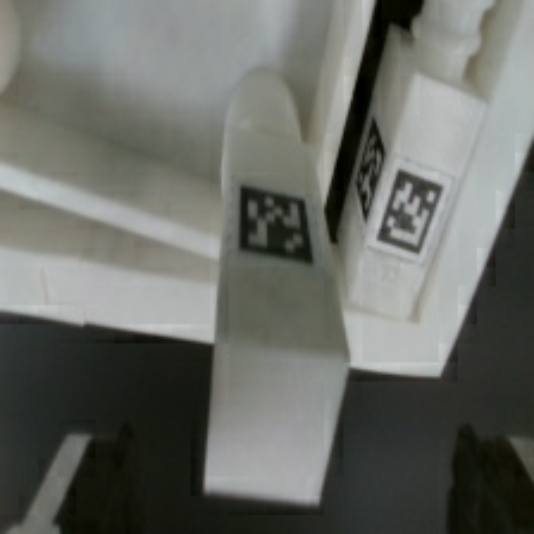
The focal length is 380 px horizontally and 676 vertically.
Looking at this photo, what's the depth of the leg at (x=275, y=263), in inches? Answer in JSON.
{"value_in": 3.8}
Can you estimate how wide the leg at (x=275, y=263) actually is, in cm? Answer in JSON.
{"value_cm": 3.1}
